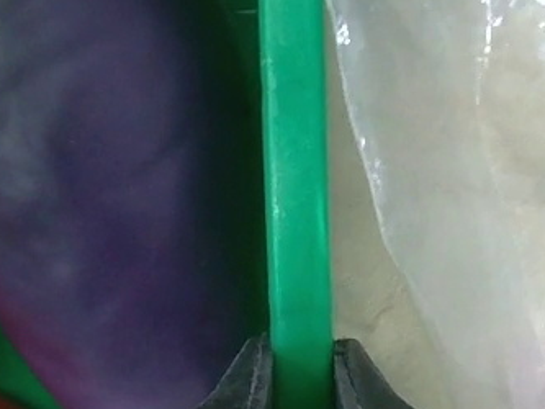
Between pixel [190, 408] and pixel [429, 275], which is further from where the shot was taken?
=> Pixel [429, 275].
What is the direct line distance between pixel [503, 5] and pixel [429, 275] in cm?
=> Approx. 7.2 centimetres.
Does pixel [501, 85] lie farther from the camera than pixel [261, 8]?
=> Yes.
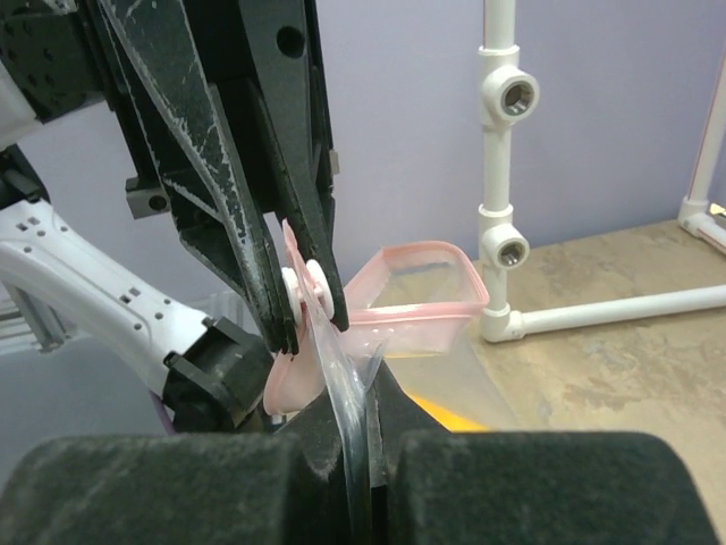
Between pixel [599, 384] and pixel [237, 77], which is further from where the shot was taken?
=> Pixel [599, 384].
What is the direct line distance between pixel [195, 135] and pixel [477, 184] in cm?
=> Approx. 61.7 centimetres.
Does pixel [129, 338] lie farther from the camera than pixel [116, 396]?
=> No.
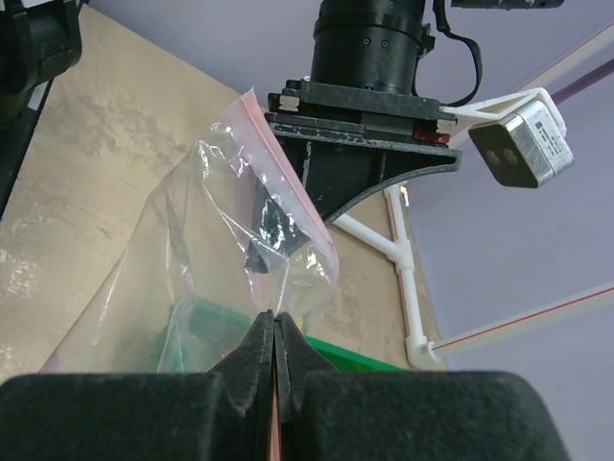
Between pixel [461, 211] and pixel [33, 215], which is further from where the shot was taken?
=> Pixel [461, 211].
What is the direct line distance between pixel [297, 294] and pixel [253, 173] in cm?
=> Approx. 5.1 centimetres.
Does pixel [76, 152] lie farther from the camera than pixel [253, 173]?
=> Yes.
